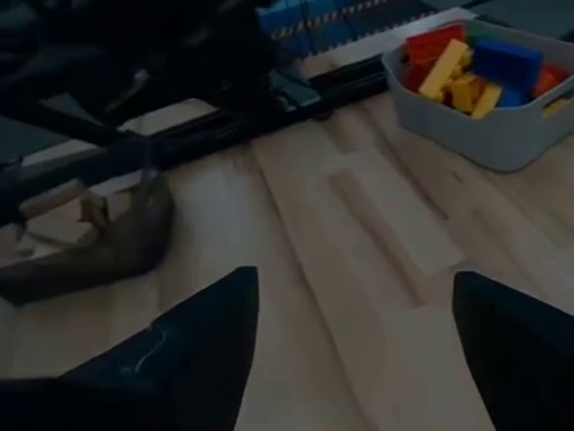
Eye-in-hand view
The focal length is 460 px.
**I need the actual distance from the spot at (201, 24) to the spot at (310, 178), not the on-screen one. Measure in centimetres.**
Around 23.0 centimetres.

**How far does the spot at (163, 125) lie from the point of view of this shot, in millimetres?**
About 701 millimetres.

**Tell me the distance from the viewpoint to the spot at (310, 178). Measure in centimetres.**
52.4 centimetres from the camera.

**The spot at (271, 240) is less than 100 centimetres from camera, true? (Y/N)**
Y

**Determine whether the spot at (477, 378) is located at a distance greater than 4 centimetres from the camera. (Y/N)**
Y

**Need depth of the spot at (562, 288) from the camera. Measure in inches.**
I'd estimate 13.5 inches.

